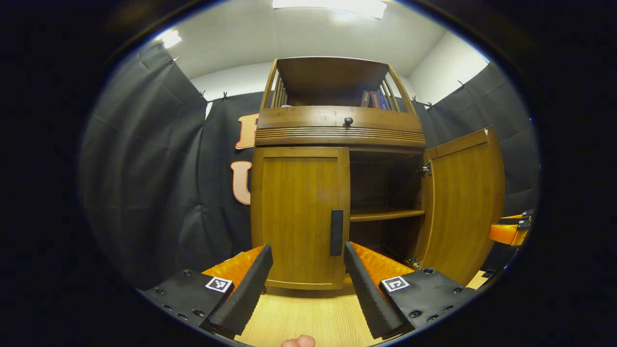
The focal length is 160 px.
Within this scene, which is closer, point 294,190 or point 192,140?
point 294,190

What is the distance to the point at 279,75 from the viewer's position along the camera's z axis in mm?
651

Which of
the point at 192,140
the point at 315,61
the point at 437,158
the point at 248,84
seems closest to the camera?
the point at 437,158

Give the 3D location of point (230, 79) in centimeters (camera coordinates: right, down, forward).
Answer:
(-125.5, -178.5, 179.1)

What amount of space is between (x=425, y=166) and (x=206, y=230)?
1251mm

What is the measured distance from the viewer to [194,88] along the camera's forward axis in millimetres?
778

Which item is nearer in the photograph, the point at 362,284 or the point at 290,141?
the point at 362,284

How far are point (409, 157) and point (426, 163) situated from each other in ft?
0.343

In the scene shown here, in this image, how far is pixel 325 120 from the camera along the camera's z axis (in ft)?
1.461

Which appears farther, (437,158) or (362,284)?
(437,158)

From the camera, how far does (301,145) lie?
44.0 centimetres

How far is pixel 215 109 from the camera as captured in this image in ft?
3.452

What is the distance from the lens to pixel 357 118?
1.444 feet

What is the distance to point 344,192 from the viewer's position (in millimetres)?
410

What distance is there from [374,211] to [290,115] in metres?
0.485

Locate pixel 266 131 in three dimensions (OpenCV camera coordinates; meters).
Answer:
(-0.127, -0.159, 0.450)

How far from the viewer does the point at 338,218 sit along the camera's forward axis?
0.367 m

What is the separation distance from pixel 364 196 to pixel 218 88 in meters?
2.622

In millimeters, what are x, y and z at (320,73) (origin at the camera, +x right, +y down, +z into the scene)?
(73, -652, 680)

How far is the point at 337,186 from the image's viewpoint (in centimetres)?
41.4

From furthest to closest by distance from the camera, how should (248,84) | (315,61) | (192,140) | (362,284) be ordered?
(248,84)
(192,140)
(315,61)
(362,284)

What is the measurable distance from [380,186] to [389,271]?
74.2cm

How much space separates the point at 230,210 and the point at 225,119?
0.815 metres
